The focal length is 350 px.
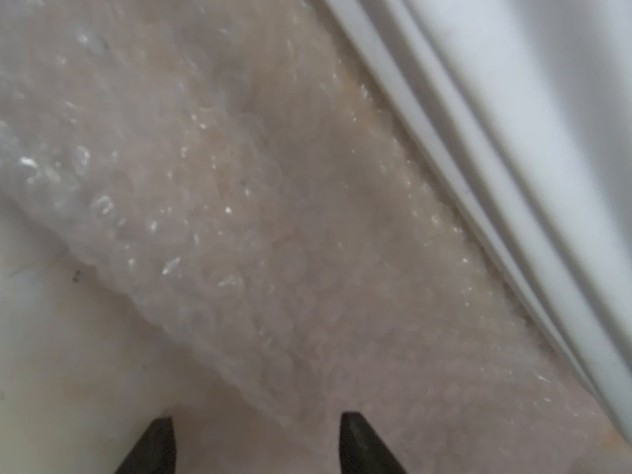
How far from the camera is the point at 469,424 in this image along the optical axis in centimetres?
14.7

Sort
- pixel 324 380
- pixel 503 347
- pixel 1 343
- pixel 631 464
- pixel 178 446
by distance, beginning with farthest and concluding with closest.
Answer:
1. pixel 631 464
2. pixel 503 347
3. pixel 324 380
4. pixel 178 446
5. pixel 1 343

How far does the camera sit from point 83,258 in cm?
7.6

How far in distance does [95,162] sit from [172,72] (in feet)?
0.09

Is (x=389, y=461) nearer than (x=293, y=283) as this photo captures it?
Yes

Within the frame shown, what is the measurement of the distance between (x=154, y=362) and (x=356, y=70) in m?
0.10

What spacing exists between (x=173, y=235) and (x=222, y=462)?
0.06 metres

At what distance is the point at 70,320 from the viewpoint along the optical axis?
0.07 meters

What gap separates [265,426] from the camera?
4.04 inches

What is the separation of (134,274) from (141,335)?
15 mm

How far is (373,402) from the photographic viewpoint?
123 mm

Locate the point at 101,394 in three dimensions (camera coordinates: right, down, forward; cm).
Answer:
(-5.5, 3.8, 7.9)

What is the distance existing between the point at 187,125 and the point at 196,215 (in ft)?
0.07

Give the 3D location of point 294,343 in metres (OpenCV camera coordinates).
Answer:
(-0.007, 0.031, 0.106)

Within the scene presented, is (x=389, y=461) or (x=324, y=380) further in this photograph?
(x=324, y=380)

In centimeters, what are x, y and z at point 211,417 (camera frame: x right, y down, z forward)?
(-3.0, 4.8, 9.4)

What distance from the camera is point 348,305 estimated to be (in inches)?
4.50

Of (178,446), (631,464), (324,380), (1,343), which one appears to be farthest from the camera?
(631,464)

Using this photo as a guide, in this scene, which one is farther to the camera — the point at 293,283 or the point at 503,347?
the point at 503,347

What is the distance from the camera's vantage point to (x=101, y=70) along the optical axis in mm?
74

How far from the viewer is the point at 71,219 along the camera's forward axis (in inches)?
2.90

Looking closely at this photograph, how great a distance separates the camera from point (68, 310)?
2.93 inches
